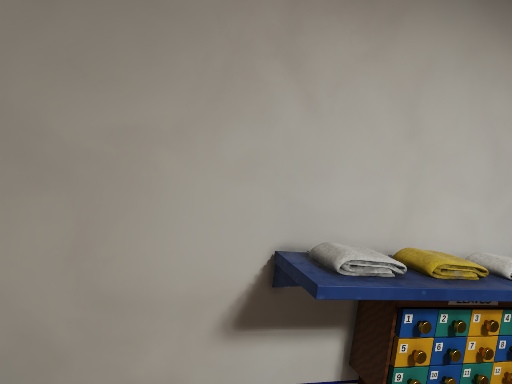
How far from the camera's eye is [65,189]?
0.896 m

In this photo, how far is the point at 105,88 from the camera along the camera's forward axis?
0.897 meters

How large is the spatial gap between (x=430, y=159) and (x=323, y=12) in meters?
0.617

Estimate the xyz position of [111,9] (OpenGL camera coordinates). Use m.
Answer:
(-0.371, 0.468, -0.881)

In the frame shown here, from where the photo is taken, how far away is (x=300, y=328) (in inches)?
44.65

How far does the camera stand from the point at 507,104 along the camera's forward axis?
4.197 feet

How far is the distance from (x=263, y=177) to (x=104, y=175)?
44.6 cm

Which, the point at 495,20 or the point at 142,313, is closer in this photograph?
the point at 142,313

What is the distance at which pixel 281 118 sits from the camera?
103.9 centimetres

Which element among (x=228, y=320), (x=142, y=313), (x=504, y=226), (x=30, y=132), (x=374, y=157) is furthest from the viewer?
(x=504, y=226)

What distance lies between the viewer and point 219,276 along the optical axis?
3.403 ft

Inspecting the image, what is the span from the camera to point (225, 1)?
3.143 ft

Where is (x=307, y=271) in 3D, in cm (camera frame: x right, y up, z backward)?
(13.4, -20.7, -89.4)

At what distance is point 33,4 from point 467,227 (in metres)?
1.526

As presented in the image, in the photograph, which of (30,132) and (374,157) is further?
(374,157)

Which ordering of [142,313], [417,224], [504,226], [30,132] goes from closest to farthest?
[30,132]
[142,313]
[417,224]
[504,226]

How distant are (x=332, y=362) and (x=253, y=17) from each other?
1138 millimetres

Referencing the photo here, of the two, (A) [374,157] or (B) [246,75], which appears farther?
(A) [374,157]

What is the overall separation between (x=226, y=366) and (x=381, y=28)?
1179 millimetres

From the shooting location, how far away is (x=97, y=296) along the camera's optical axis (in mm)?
946

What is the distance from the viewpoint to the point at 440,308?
1040 millimetres

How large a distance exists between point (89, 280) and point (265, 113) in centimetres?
68.2

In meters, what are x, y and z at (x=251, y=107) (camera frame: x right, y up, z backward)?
(-0.013, 0.249, -1.010)
